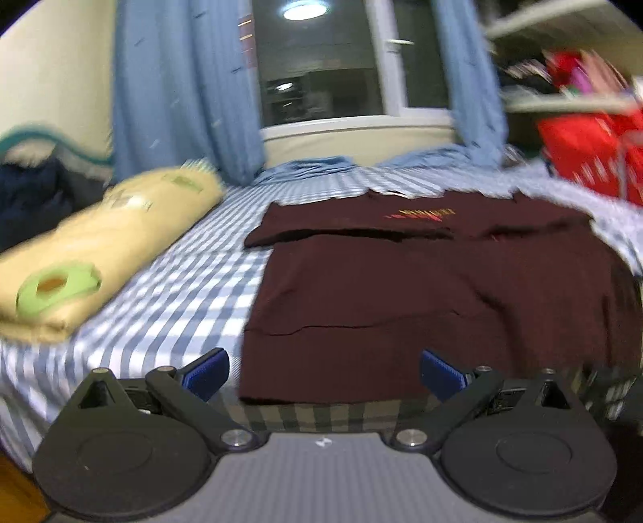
distance the spot at 387,259 and the spot at 409,81
Answer in m. 1.71 meters
Taking 3 meters as the threshold, is the spot at 409,81 beyond it from the camera? (Y/N) N
Measure how far the spot at 437,76 and the spot at 262,77 are from each other. Answer in m. 1.08 meters
Depth check: which is nearer the camera, the spot at 437,76 or the spot at 387,259? the spot at 387,259
How far does the spot at 317,417 sit from the spot at 157,96? Answer in m. 1.81 meters
Depth comparison between the spot at 317,417 and the spot at 262,77: which is farther? the spot at 262,77
At what distance from the camera does the spot at 383,49 appear? Answer in m. 1.38 meters
distance camera the spot at 157,96
Answer in m. 1.25 meters
